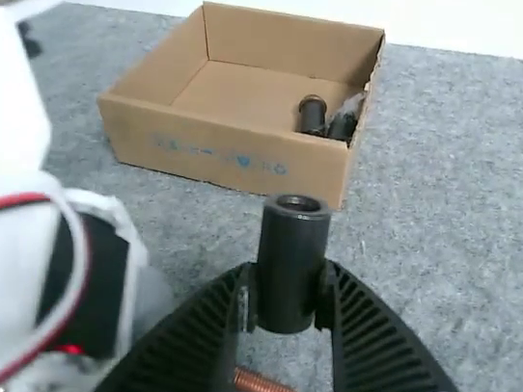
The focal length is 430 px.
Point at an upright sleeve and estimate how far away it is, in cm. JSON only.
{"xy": [292, 240], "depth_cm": 11.7}
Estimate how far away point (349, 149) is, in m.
0.231
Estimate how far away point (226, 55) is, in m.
0.378
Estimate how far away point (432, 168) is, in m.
0.297
